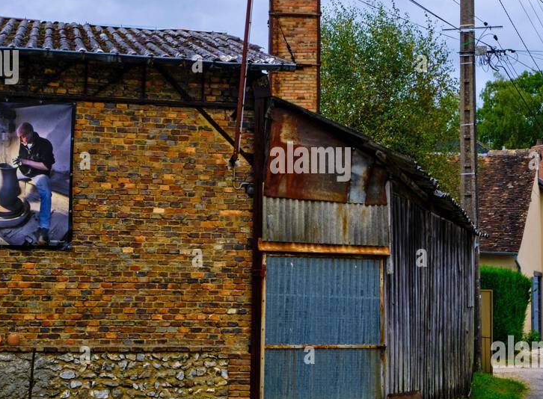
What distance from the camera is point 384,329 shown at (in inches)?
511

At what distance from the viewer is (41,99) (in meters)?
12.2

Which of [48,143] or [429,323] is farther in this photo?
[429,323]

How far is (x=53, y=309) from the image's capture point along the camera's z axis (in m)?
12.0

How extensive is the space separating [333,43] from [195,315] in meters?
20.8

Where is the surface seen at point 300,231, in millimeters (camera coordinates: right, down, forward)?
(406, 446, 12676)

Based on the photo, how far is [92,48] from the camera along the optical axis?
12107 mm

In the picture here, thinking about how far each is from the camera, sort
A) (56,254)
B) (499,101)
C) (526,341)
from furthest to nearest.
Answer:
(499,101) > (526,341) > (56,254)

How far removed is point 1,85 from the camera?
12200 mm

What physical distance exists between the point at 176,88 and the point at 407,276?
4724 millimetres

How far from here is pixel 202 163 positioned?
41.0 ft

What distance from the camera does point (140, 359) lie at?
12.1 m

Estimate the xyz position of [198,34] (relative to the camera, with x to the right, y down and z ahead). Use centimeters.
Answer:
(-117, -266, 1463)

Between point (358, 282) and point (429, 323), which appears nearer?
point (358, 282)

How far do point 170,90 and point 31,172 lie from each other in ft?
7.10

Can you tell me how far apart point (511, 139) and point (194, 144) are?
47648mm

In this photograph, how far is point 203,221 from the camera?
12420mm

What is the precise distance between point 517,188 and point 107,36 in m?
22.2

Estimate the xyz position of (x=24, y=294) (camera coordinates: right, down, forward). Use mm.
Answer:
(-3233, 1239, 11983)

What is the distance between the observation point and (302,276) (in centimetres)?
1266

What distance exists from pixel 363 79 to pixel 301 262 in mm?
19087

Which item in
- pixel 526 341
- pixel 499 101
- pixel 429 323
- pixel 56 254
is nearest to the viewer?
pixel 56 254
